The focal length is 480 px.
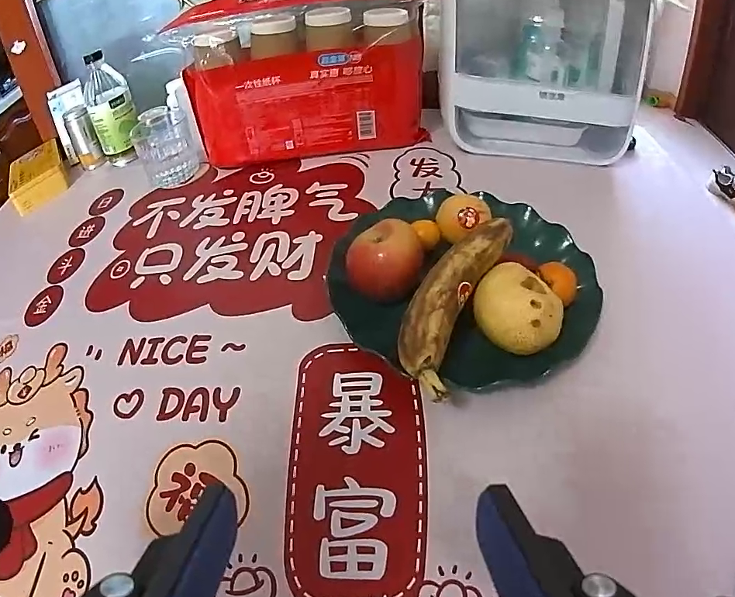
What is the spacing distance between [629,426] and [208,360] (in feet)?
1.140

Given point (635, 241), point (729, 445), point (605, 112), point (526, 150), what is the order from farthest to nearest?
1. point (526, 150)
2. point (605, 112)
3. point (635, 241)
4. point (729, 445)

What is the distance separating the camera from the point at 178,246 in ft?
1.643

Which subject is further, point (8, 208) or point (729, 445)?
point (8, 208)

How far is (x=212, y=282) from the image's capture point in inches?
17.87

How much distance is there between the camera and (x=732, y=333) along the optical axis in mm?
372

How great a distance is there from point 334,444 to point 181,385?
142mm

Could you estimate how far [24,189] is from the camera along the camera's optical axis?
1.986 feet

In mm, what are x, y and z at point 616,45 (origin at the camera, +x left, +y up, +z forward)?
(-295, 316, 455)

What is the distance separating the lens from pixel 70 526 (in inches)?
11.04

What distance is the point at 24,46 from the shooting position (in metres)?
0.586

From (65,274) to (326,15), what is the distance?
435 millimetres

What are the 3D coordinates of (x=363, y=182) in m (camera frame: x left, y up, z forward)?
(0.005, 0.140, 0.560)

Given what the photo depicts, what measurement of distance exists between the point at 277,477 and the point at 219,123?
444 mm

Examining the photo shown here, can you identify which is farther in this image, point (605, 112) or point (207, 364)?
point (605, 112)

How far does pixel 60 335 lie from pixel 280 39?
1.354 feet

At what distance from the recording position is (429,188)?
542mm

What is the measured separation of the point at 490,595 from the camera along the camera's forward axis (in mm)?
242

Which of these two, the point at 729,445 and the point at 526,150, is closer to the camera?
the point at 729,445

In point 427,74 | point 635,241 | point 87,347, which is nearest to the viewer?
point 87,347

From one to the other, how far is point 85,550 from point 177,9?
740 millimetres

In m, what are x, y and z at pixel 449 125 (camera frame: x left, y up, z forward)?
(-0.103, 0.222, 0.569)

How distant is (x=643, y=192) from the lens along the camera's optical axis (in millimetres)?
536
